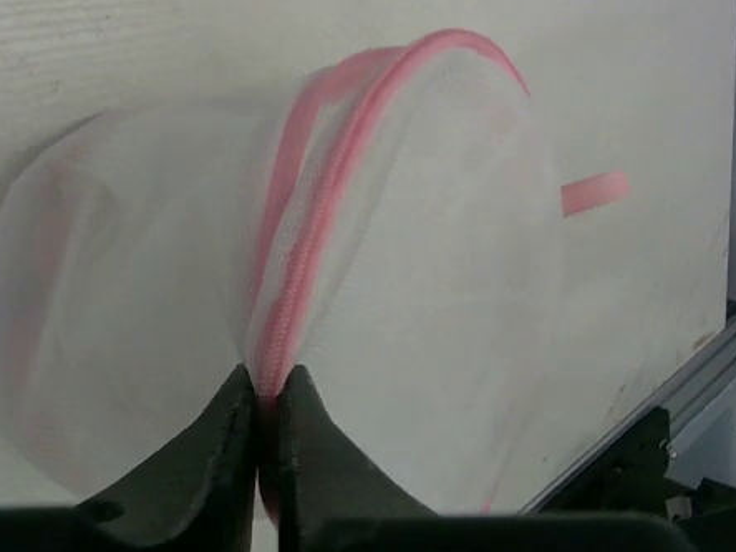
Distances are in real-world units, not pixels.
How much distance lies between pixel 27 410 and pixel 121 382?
36mm

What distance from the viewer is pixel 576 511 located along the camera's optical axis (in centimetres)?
3.6

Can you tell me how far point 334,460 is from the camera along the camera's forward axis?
0.09m

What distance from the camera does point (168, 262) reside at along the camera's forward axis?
25.4cm

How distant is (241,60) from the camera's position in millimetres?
273

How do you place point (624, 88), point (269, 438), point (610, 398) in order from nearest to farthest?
1. point (269, 438)
2. point (624, 88)
3. point (610, 398)

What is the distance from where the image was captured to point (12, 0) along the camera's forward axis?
21.1cm

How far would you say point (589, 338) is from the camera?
51.4cm

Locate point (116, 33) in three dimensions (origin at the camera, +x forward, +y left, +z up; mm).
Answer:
(236, 96, 92)

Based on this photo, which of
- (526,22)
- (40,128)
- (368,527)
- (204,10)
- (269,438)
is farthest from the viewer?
(526,22)

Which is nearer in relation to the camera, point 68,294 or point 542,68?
point 68,294

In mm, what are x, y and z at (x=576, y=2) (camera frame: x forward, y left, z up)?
(424, -135, 178)

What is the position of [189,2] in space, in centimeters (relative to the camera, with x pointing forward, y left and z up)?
(25.3, 7.2, 11.1)

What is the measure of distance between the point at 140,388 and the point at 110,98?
0.11m

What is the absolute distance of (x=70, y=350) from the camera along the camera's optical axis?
240 mm

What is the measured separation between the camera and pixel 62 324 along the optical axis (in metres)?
0.24

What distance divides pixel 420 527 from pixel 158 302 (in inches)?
9.28

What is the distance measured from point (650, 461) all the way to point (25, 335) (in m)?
0.55

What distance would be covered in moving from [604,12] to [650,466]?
1.305 feet

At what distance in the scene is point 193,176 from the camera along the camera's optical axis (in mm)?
257

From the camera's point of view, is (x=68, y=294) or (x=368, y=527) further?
(x=68, y=294)

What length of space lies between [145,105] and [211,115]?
0.091ft

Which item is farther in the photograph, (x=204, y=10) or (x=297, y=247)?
(x=204, y=10)
